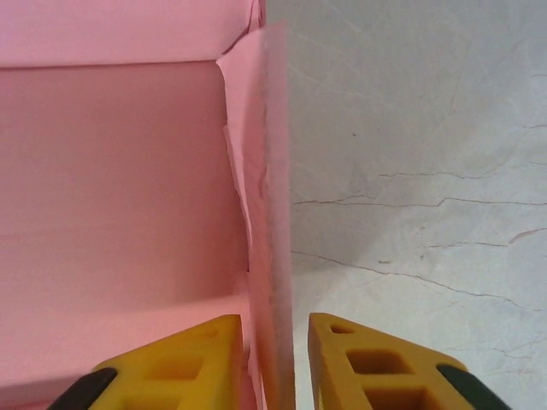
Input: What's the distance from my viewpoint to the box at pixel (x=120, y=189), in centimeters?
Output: 9.3
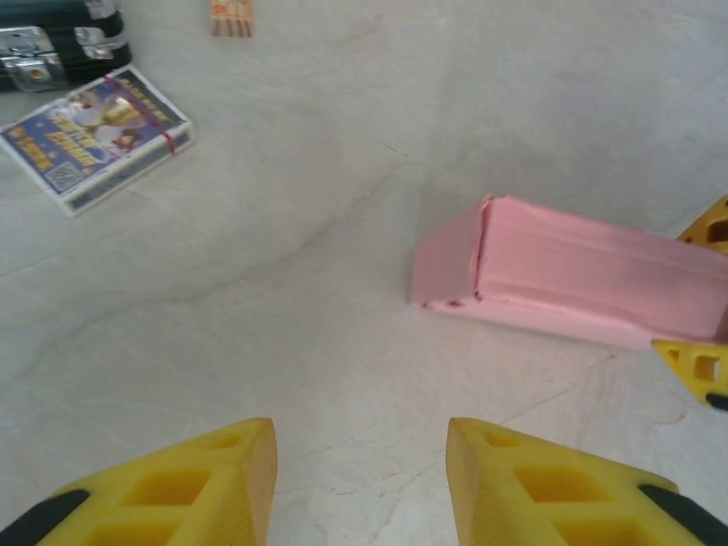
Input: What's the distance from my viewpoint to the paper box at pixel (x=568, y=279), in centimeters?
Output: 17.3
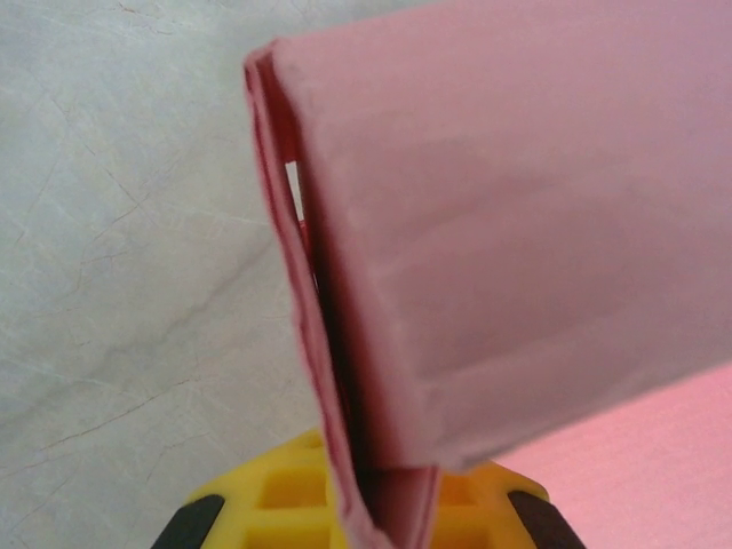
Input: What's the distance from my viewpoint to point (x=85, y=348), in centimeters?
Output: 13.0
